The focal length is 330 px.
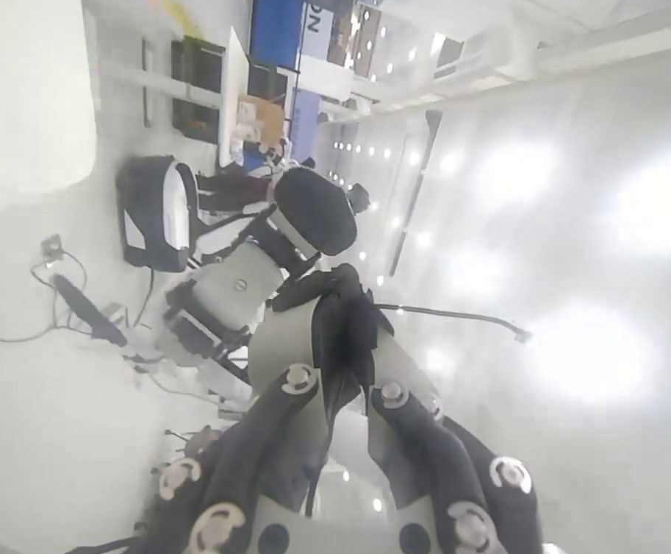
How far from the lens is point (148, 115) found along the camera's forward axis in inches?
92.05

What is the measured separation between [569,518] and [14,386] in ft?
15.659

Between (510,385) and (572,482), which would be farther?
(510,385)

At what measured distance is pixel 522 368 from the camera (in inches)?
156.76

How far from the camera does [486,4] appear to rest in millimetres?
5043

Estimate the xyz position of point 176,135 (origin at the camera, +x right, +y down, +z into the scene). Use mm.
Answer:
(-1289, -1126, 2895)

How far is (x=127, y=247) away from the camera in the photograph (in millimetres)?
2075

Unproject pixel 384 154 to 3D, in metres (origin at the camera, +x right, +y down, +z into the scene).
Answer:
(1.135, -2.667, 7.537)

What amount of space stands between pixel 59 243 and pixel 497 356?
4.670 m

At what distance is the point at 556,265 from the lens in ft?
12.506

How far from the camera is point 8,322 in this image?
1.271 metres

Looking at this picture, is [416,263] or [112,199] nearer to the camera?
[112,199]

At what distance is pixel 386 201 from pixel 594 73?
3.966 m

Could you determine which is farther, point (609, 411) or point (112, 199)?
point (609, 411)

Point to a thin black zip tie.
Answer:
[453,313]

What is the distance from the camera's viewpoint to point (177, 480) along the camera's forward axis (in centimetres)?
6.7

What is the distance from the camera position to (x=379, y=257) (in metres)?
7.467

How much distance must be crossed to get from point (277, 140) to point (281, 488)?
7.235ft
